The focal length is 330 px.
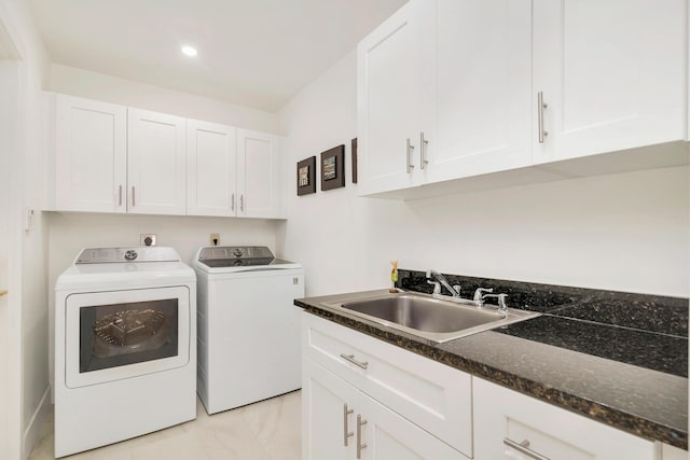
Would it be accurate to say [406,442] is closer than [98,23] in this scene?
Yes

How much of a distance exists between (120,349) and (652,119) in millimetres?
2568

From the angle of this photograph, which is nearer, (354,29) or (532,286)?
(532,286)

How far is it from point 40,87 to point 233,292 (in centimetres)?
178

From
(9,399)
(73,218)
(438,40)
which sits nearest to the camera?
(438,40)

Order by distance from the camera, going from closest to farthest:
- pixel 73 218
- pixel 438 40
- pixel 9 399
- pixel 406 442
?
pixel 406 442, pixel 438 40, pixel 9 399, pixel 73 218

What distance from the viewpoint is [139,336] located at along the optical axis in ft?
6.62

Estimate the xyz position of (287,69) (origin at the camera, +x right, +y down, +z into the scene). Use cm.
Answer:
(-44, -124, 253)

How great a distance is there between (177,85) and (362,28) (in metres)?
1.69

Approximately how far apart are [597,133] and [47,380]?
135 inches

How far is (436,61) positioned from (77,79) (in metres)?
2.74

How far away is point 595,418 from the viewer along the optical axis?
1.96 feet

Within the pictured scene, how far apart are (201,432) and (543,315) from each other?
6.76 feet

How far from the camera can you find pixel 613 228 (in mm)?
1094

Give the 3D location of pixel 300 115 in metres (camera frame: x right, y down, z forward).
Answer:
(-0.40, -1.01, 2.92)

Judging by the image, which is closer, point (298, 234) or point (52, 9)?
point (52, 9)

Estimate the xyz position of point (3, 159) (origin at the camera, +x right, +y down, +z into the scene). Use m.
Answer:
(-1.71, -0.35, 1.65)

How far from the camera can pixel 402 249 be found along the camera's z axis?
1.88m

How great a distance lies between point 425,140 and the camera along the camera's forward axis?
52.7 inches

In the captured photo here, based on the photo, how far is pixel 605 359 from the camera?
2.57ft

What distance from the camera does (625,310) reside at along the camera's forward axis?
1.05 meters

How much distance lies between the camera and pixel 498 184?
53.2 inches

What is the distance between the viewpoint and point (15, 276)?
1.65m
